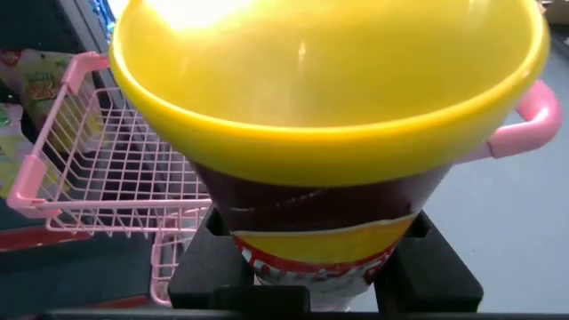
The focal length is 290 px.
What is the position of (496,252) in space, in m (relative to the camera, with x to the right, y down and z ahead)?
(0.864, 0.371, 1.192)

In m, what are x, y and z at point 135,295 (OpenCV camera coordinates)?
(-0.414, 0.380, 0.834)

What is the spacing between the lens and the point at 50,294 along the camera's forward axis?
82.2 cm

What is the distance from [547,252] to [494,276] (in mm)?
289

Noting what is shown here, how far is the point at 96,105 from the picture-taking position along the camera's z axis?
587 mm

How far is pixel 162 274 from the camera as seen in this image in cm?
88.8

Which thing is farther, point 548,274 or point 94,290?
point 548,274

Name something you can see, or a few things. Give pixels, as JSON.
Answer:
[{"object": "yellow lid", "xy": [329, 80]}]

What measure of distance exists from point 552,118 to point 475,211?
1.221 m

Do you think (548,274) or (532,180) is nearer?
(548,274)

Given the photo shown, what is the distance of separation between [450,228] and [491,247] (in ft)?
0.547

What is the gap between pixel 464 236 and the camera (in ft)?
4.005

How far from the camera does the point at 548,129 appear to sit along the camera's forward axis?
0.864ft

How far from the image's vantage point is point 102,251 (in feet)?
2.918

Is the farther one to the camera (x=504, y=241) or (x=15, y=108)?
(x=504, y=241)

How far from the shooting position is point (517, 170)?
1.435 meters

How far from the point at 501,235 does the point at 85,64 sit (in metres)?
1.532

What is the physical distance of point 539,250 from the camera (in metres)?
1.215
